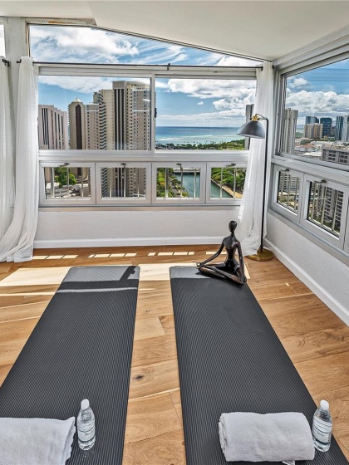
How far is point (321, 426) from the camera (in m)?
1.61
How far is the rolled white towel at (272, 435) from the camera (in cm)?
152.1
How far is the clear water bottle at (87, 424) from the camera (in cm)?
157.7
